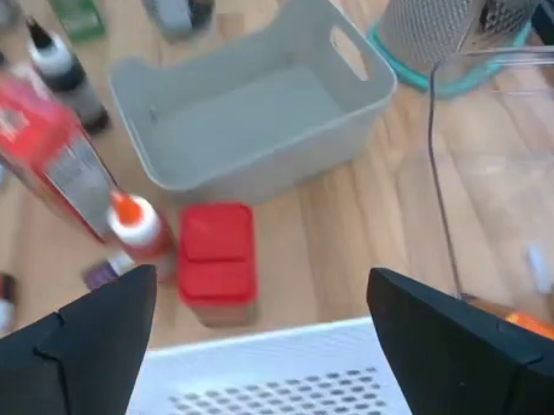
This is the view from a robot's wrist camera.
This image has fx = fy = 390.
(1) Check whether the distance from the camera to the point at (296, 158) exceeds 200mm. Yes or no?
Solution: yes
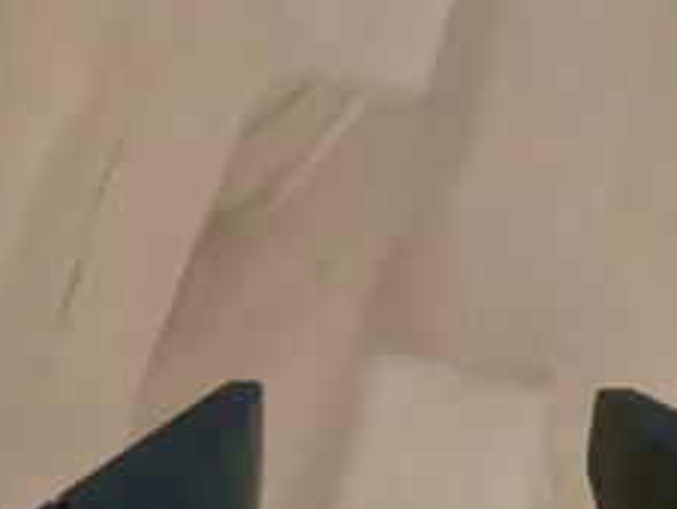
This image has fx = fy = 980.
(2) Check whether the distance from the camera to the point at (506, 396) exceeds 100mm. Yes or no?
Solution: yes
